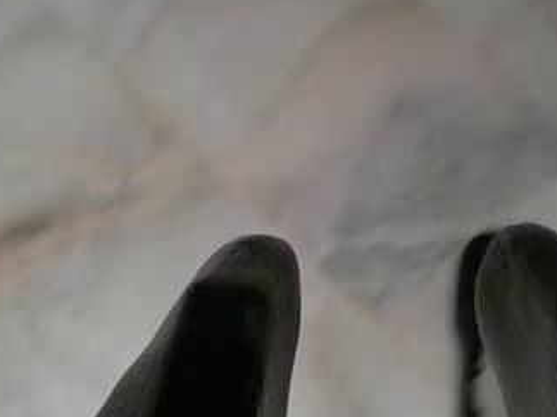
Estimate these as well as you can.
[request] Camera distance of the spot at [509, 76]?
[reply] Roughly 24.8 in from the viewpoint.
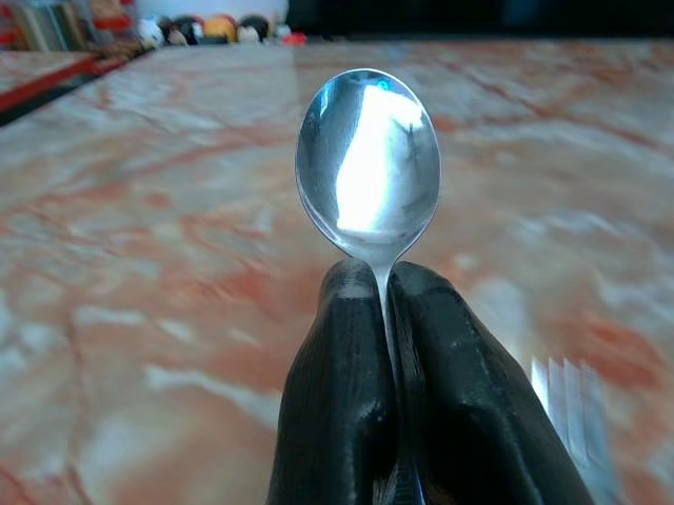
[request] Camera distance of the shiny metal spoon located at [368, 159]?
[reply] Roughly 4.6 in from the viewpoint.
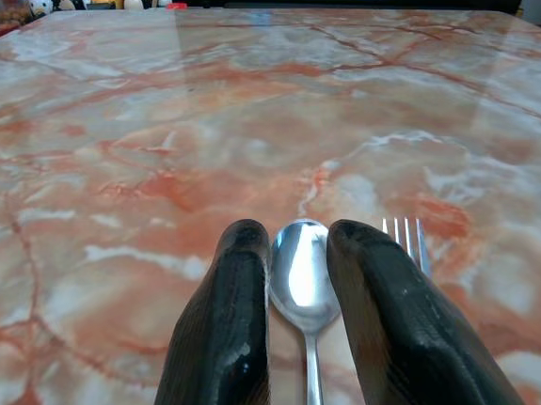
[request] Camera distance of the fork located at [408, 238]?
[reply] Roughly 8.2 in from the viewpoint.
